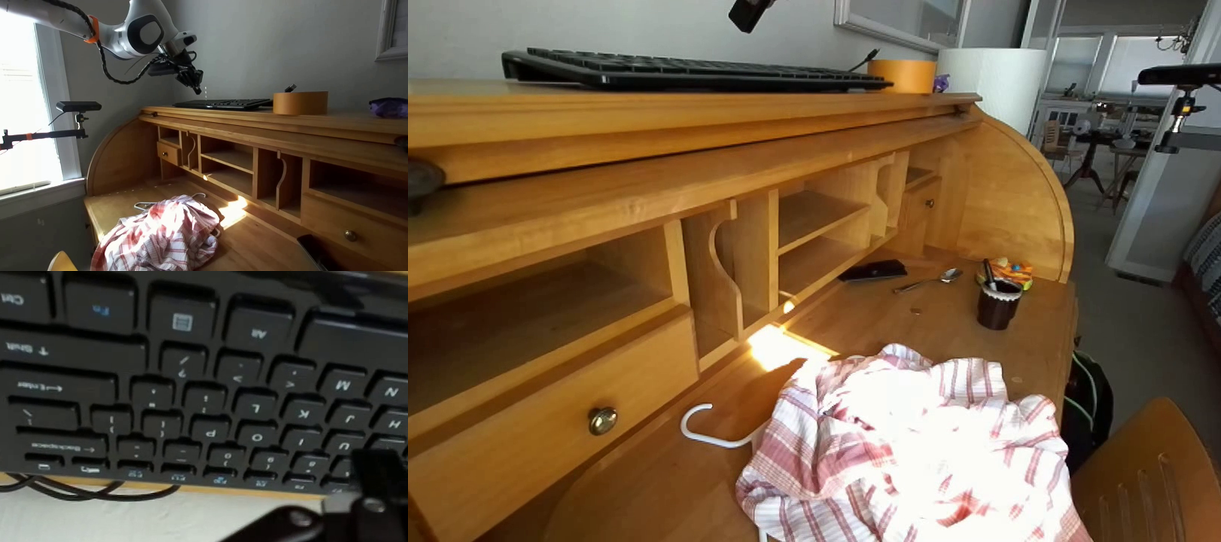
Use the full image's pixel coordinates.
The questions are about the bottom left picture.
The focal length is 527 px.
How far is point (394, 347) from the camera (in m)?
0.173
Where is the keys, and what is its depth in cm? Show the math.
Location: (304, 410)
Edges: (285, 410), (324, 413)
Apparent size = sqrt((324 - 285)^2 + (413 - 410)^2) = 39 px
Physical size ≈ 1.5 cm
Depth = focal length * physical size / apparent size = 527 * 1.5 / 39 = 20.3 cm
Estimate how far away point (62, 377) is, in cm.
17.9
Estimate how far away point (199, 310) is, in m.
0.156
